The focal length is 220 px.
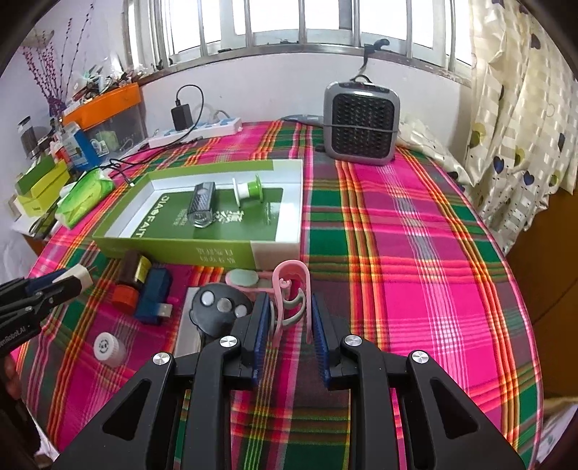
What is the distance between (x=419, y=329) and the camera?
0.471 feet

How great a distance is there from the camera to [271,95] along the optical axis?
495 mm

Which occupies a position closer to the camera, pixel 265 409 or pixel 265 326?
pixel 265 326

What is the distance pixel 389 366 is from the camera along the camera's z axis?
64 mm

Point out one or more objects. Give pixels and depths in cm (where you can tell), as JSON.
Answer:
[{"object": "small white round cap", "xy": [108, 347]}, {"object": "grey heater", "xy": [361, 123], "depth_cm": 28.0}, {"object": "pink plastic clip", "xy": [287, 285], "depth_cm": 13.0}, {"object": "black round disc", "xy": [220, 307], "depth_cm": 14.8}, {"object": "green-and-white spool", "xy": [249, 190], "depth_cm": 24.3}, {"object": "black flashlight", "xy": [202, 206], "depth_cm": 22.4}]

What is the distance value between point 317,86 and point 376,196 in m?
0.395

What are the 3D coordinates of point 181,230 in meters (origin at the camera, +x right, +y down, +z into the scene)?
(-0.120, -0.014, 0.233)

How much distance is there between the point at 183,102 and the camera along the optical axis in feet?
1.706

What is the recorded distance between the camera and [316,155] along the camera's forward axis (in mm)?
345

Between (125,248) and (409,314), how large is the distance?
277 millimetres

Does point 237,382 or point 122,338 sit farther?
point 122,338

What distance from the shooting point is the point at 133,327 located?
15.2cm

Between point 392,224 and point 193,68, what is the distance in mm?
645

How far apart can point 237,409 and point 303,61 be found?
64.3 centimetres

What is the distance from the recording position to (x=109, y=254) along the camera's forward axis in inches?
7.94

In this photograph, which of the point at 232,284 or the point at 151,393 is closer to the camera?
the point at 151,393

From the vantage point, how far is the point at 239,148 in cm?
39.8

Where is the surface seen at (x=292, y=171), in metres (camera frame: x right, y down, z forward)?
(0.007, -0.091, 0.275)
